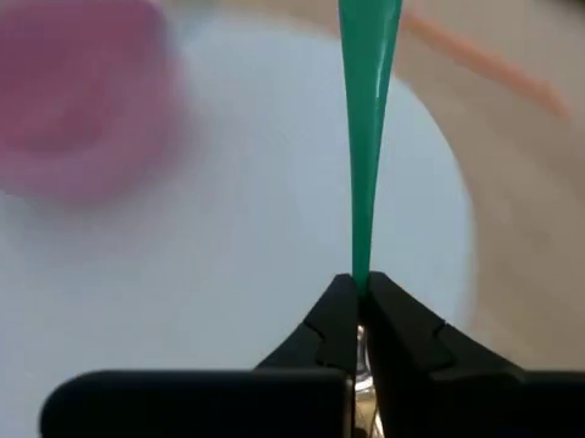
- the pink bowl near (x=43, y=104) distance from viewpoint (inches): 11.2
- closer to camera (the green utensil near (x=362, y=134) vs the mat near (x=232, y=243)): green utensil
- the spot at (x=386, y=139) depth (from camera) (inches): 10.5
